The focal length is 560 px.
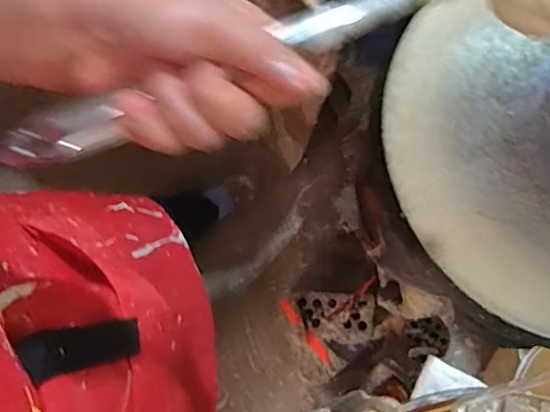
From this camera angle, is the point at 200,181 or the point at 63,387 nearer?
the point at 63,387

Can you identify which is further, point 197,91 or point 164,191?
point 164,191

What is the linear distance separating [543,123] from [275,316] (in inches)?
38.63

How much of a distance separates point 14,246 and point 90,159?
2.622 feet

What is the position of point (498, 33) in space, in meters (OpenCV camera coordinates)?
(0.215, -0.167, 0.516)

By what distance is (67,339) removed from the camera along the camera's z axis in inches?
16.80

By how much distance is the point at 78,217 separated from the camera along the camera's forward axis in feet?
2.098

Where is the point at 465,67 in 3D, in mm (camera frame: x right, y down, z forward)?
(180, -132, 513)

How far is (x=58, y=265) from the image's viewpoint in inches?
20.18

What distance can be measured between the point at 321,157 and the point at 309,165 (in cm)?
4.0

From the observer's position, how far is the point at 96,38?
0.757 ft

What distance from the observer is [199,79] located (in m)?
0.230

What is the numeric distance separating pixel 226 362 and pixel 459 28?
3.432 ft

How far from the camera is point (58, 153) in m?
0.246

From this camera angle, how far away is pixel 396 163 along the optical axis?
0.516 meters

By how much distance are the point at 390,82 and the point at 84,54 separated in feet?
1.135

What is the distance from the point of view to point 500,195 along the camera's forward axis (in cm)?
50.1

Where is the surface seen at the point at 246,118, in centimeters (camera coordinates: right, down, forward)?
(-1.2, -3.9, 24.4)

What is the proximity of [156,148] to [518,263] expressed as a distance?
0.374 metres

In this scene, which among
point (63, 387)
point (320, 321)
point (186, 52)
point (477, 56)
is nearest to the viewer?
point (186, 52)

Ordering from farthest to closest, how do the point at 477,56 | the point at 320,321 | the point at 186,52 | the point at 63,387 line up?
the point at 320,321 → the point at 477,56 → the point at 63,387 → the point at 186,52

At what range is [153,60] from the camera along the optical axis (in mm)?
232
